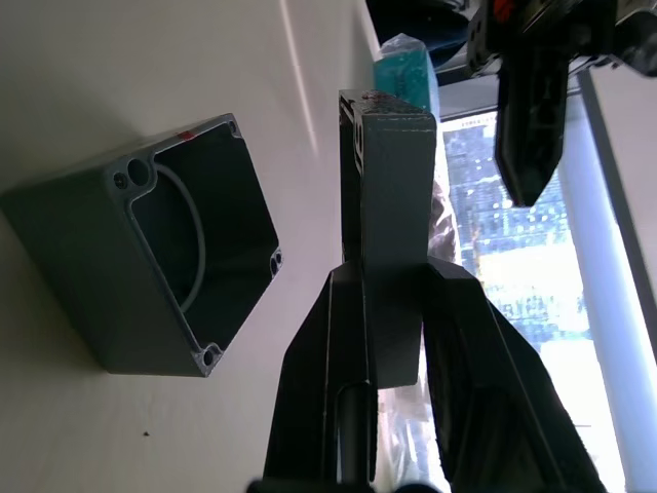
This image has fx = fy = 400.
(1) Distance of the lid at (384, 185) from the lens? Answer in cm. Digits only.
Solution: 8.3
(2) Distance of point (462, 275) from the lens? Answer in cm. Digits only.
Solution: 8.3
(3) Distance of the box at (154, 262) from the lens? Answer in cm. Digits only.
Solution: 11.2
